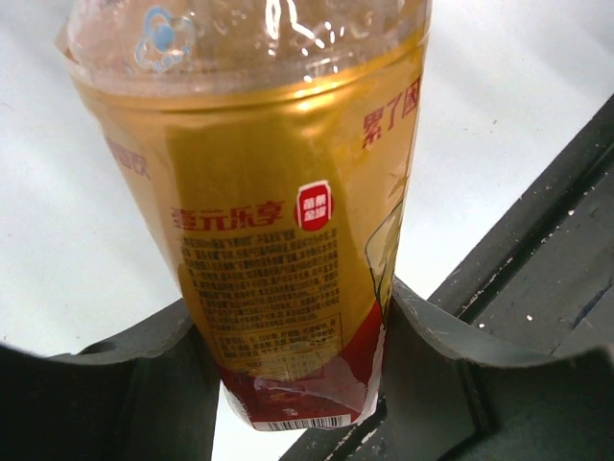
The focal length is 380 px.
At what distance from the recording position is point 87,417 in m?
0.055

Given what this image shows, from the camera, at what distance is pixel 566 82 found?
0.308 metres

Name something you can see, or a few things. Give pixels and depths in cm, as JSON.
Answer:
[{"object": "amber-liquid bottle", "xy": [269, 220], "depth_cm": 6.3}]

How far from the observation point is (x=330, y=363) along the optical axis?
0.099 metres

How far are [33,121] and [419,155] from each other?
12.30 inches

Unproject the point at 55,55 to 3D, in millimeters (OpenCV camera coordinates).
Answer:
(-209, -146, 304)

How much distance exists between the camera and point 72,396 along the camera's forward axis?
0.162 feet

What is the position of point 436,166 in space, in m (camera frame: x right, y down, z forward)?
(0.102, -0.054, 0.300)

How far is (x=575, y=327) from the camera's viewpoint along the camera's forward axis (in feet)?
0.940

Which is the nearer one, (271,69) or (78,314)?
(271,69)

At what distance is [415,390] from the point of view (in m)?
0.091

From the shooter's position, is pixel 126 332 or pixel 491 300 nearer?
pixel 126 332

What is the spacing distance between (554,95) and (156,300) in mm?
361

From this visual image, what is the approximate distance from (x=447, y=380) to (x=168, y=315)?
69 mm

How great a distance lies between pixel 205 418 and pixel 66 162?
0.906 ft

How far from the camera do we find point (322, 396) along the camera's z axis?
0.364 ft

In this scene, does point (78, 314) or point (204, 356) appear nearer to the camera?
point (204, 356)

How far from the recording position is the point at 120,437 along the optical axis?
0.063 metres
